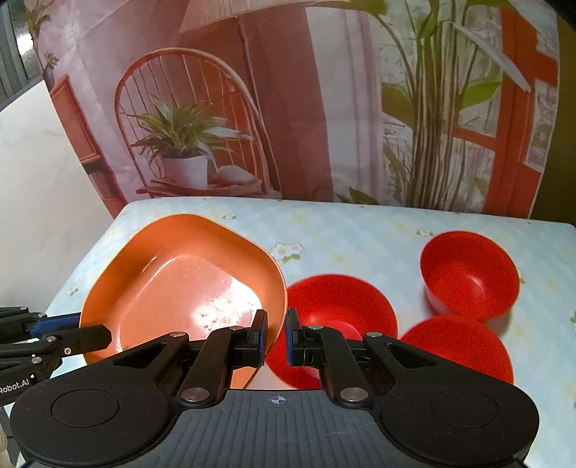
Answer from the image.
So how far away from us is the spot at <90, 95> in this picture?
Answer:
20.1 inches
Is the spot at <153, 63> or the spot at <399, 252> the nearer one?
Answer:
the spot at <399, 252>
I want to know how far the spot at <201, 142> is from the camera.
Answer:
20.6 inches
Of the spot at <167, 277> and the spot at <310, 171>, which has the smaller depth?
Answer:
the spot at <167, 277>
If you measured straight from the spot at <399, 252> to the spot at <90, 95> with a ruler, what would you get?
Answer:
31.4 inches
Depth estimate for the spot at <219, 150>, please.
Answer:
20.7 inches
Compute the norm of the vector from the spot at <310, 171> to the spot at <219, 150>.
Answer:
7.6 inches
